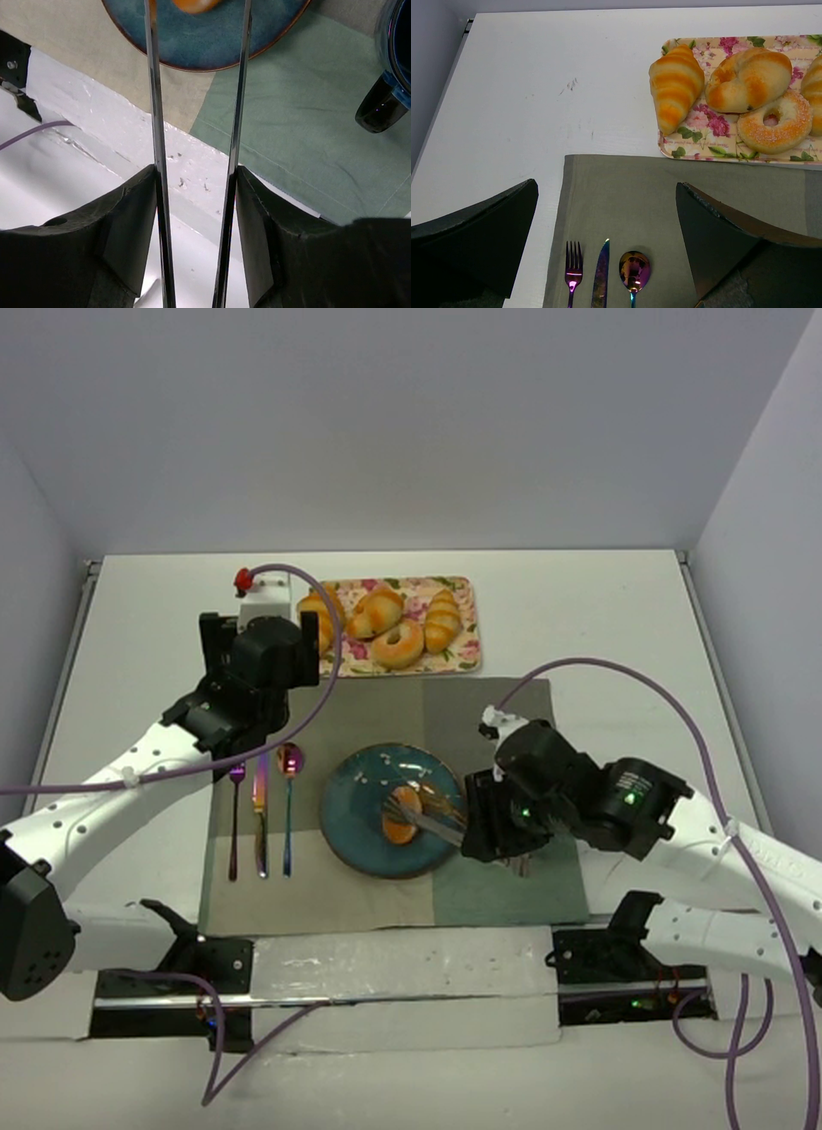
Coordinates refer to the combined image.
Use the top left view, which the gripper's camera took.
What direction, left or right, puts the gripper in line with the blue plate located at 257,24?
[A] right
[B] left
A
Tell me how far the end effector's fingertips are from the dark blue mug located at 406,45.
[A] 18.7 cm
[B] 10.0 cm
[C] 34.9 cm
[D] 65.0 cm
A
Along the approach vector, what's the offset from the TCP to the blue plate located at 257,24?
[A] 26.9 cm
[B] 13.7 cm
B
